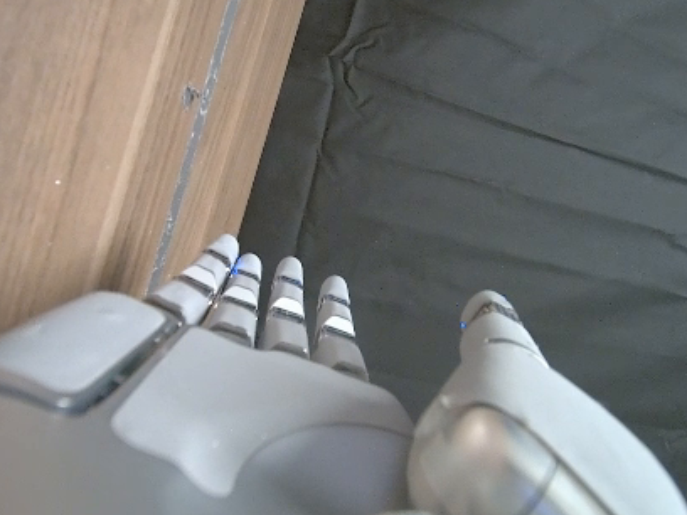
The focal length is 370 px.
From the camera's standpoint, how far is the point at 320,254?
543 millimetres

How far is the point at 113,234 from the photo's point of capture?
0.192m

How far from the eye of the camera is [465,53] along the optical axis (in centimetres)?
55.7

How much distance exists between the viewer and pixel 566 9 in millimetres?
572

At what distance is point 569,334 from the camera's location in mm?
585

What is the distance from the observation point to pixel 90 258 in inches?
6.90

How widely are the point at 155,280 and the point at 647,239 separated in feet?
2.220

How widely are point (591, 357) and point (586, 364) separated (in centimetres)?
1.2

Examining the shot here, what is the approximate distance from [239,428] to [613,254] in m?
0.675

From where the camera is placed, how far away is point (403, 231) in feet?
1.821

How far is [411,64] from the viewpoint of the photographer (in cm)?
54.9

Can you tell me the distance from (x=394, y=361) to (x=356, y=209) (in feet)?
0.708

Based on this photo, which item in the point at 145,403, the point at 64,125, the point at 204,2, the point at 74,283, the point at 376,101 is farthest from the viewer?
the point at 376,101

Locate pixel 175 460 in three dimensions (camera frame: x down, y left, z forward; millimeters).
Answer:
(28, 25, 54)

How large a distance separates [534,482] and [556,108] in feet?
2.093

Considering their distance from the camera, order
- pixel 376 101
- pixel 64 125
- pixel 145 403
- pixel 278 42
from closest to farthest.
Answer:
pixel 145 403, pixel 64 125, pixel 278 42, pixel 376 101

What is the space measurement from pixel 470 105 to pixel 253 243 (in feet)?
1.195

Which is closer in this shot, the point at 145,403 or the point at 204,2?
the point at 145,403

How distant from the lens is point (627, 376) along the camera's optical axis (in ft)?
1.955

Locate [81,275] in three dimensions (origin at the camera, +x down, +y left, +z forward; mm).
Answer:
(8, 126, 173)

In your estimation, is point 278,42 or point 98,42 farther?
point 278,42

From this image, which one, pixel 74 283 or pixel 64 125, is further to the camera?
pixel 74 283

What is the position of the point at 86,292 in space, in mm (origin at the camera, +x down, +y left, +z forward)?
(16, 130, 181)
